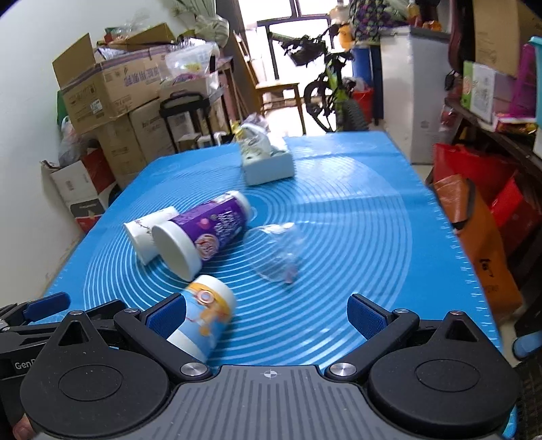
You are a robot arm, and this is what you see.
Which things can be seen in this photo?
Several cups, a blue table, cardboard boxes, a wooden chair, a bicycle and black gripper parts are in view.
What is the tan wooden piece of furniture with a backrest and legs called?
Chair
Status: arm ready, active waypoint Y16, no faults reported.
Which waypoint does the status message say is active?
Waypoint Y16
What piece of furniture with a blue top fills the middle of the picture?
Table
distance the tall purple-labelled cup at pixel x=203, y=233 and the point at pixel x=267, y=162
19.9 cm
